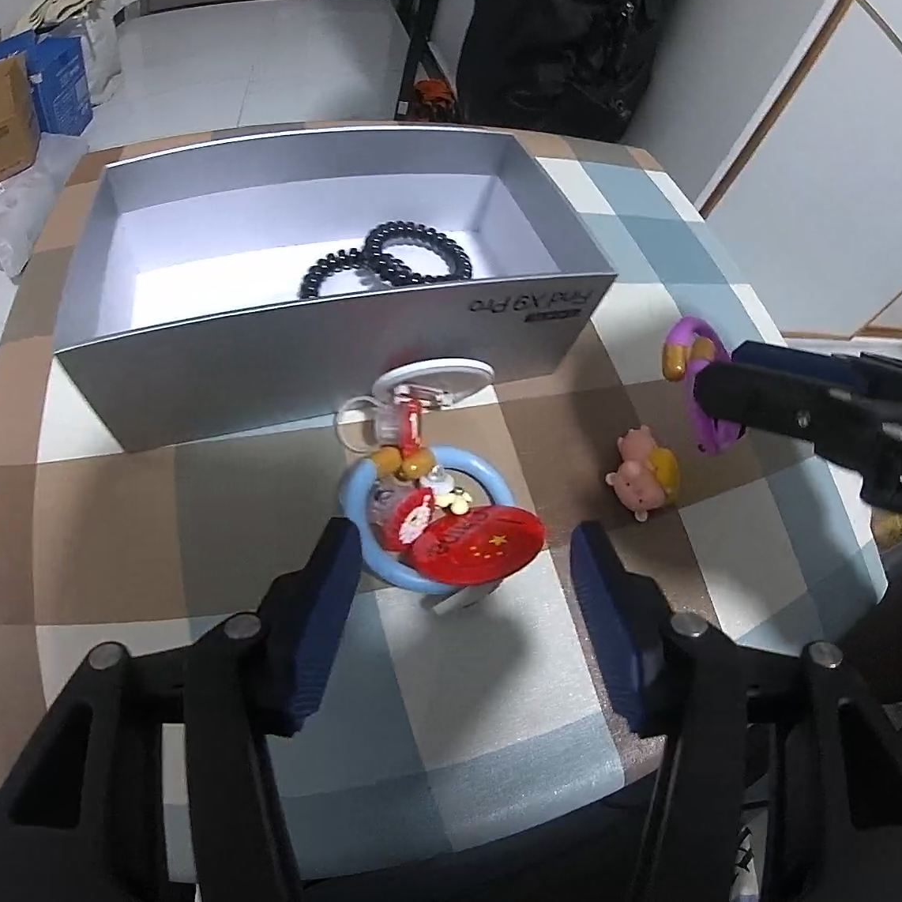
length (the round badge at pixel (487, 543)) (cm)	4.2
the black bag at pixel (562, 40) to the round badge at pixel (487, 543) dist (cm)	49.2
